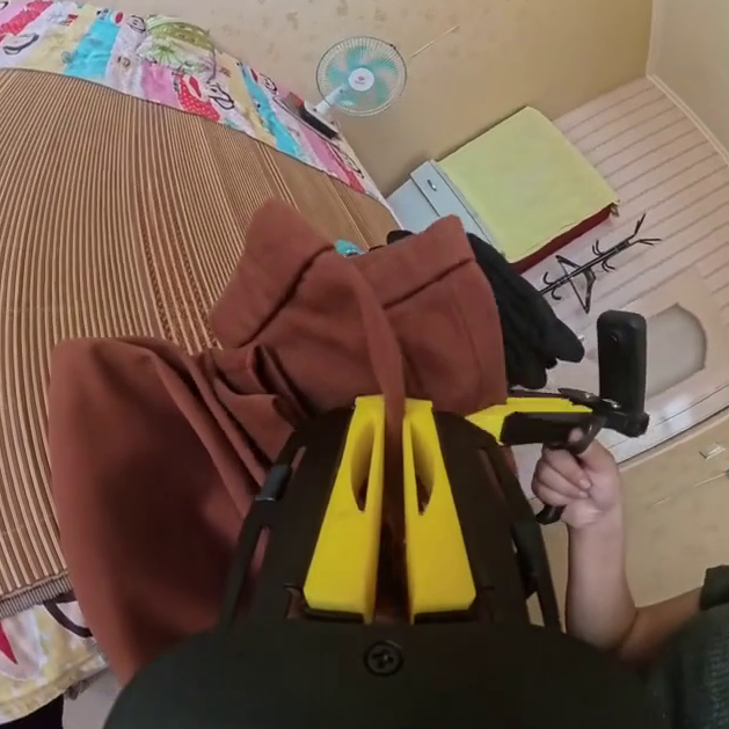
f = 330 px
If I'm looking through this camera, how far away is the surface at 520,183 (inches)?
Depth: 69 inches.
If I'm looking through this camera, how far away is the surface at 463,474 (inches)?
Depth: 3 inches.
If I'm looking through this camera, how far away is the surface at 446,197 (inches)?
Depth: 76 inches.
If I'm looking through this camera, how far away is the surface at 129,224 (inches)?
Depth: 12 inches.
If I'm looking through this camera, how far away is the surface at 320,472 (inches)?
Depth: 3 inches.
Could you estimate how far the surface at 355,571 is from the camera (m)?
0.06 metres.
